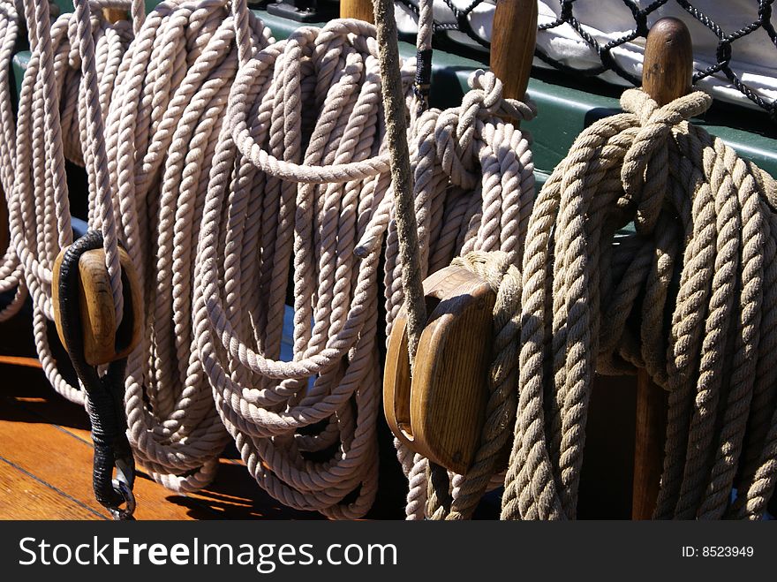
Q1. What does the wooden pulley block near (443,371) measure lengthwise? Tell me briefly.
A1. I'd say 17 cm.

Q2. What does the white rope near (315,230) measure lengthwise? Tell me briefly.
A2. I'd say 55 cm.

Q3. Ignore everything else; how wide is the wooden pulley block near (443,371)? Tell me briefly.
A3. I'd say 9 cm.

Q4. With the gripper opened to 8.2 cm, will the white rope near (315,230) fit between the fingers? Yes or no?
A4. no

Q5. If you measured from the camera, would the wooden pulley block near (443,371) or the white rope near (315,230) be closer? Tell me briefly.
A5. The wooden pulley block is nearer the lens.

